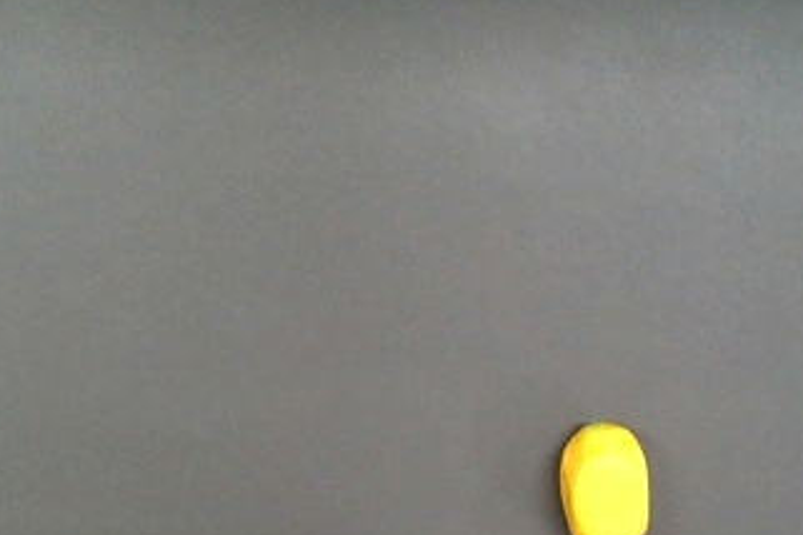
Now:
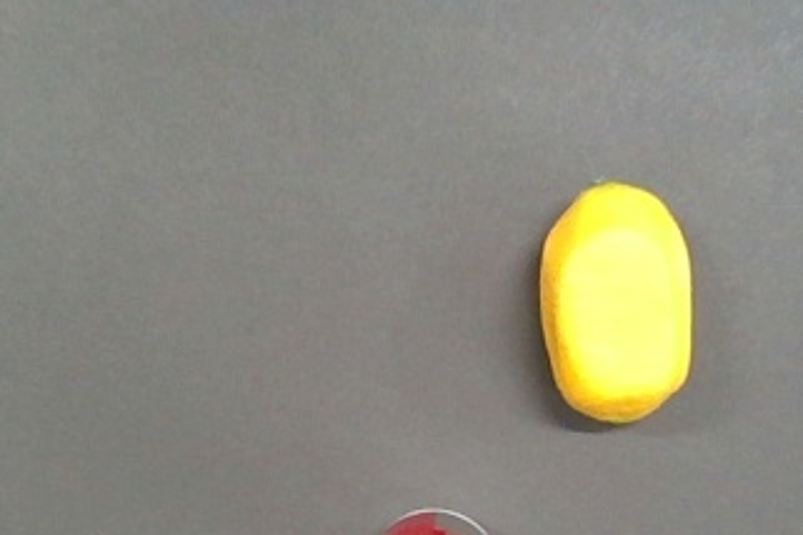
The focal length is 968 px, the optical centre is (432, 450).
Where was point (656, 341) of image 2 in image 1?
[630, 514]
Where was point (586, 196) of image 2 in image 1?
[587, 429]
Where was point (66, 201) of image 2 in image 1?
[275, 431]
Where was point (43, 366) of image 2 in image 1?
[261, 527]
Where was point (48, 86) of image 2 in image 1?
[264, 364]
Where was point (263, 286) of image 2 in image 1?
[394, 477]
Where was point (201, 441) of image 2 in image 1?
out of view
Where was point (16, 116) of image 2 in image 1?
[244, 382]
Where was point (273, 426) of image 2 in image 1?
out of view
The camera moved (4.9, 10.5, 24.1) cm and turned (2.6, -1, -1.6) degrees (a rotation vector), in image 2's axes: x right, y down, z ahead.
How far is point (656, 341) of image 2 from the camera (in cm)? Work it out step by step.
Same point in image 1: (630, 514)
Lens distortion: small
Without the rotation = (630, 514) rotated by (-2.6, 1, 1.6) degrees = (646, 564)
Parallax in y = 564 - 341 = 223 px
Pixels from centre = 564 - 450 = 114 px
Depth = (focal length · move down - pixels from centre · move ahead) / parallax = (968 · 10.5 - 114 · 24.1) / 223 = (10164 - 2747.4) / 223 = 7416.6 / 223 = 33.3 cm
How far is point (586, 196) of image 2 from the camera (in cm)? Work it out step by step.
Same point in image 1: (587, 429)
Lens distortion: small
Without the rotation = (587, 429) rotated by (-2.6, 1, 1.6) degrees = (604, 478)
Parallax in y = 478 - 196 = 282 px
Pixels from centre = 478 - 450 = 28 px
Depth = (focal length · move down - pixels from centre · move ahead) / parallax = (968 · 10.5 - 28 · 24.1) / 282 = (10164 - 674.8) / 282 = 9489.2 / 282 = 33.6 cm
